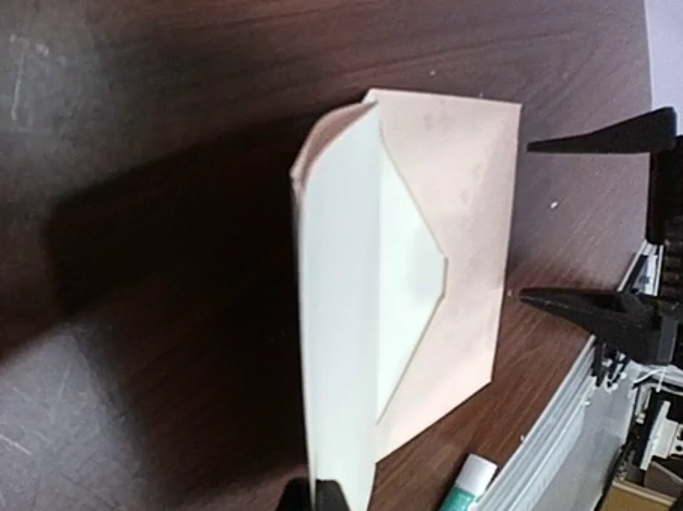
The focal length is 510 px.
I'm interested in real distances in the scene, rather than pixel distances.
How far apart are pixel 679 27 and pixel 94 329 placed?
663 millimetres

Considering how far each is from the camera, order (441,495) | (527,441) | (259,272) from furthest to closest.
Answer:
(527,441)
(441,495)
(259,272)

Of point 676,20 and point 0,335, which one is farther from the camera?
point 676,20

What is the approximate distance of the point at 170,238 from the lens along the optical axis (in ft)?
0.428

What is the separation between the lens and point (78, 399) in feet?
0.387

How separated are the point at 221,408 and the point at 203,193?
0.068 m

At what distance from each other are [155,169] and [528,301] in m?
0.208

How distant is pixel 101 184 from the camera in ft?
0.373

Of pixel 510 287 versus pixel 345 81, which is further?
pixel 510 287

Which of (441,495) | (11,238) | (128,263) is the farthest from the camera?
(441,495)

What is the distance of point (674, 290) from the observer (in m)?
0.148

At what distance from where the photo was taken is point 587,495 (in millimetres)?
698

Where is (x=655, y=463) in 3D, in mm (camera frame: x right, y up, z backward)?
(2031, -1340, -2662)

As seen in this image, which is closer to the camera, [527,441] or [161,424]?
[161,424]

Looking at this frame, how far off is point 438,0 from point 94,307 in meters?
0.178

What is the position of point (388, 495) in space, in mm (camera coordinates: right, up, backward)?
(25, -122, -238)

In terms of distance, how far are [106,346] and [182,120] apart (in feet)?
0.208

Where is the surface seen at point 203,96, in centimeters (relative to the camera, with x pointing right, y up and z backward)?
(-3.7, 4.3, -12.9)

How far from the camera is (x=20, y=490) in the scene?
0.354 feet

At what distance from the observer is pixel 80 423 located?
119mm

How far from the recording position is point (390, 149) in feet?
0.615

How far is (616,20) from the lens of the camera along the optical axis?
1.284 ft

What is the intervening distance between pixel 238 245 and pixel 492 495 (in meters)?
0.314
